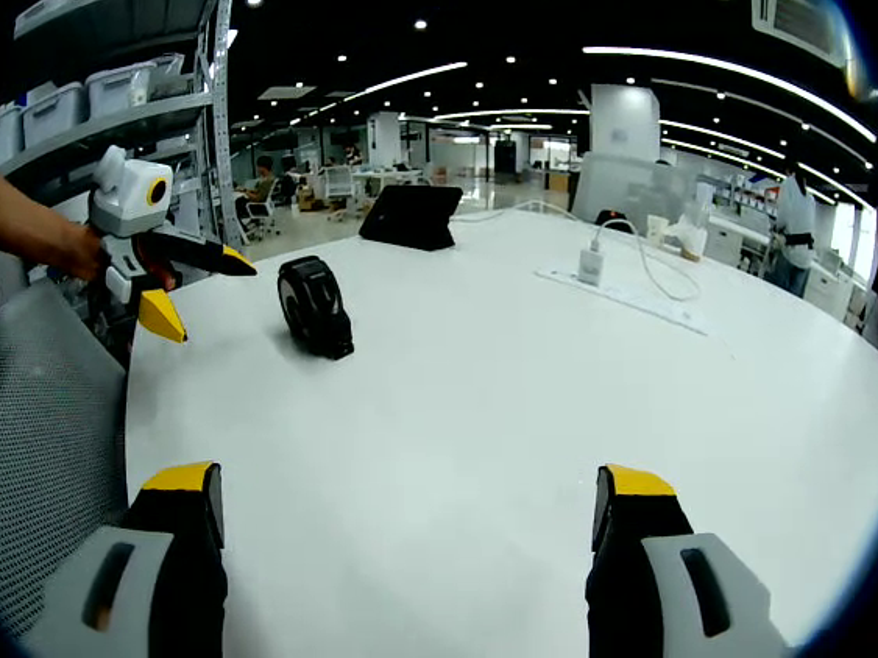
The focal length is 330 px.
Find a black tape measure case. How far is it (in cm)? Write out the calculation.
Location: (317, 318)
Opposite edges: (297, 258), (330, 358)
Size in pixels = sqrt((330 - 297)**2 + (358 - 258)**2) = 105 px
Real size ~ 10.2 cm
Distance from the camera = focal length * real size / size in pixels = 330 * 10.2 / 105 = 32.1 cm
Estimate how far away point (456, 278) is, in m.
0.488
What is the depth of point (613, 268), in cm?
52.1
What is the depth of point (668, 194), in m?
0.811
